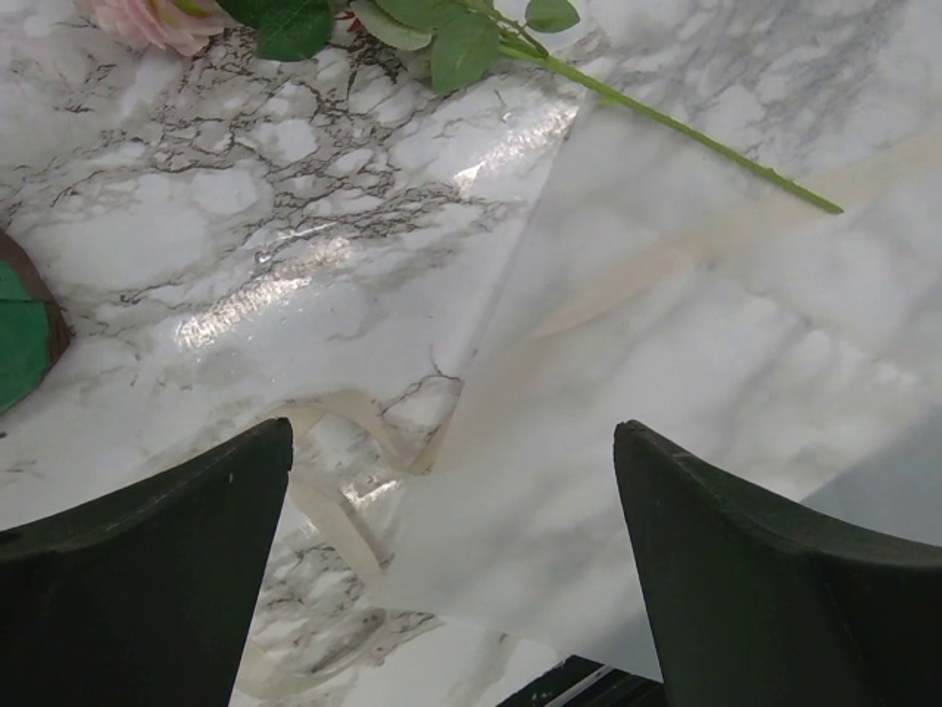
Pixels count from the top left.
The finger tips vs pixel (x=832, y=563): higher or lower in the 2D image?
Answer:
Higher.
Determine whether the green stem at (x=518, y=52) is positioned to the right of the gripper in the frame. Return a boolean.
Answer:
True
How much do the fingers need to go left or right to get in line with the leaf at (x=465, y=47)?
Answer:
Right by 0.2 centimeters.
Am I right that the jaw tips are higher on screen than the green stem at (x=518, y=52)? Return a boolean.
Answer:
False.
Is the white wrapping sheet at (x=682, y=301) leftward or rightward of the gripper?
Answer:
Right.
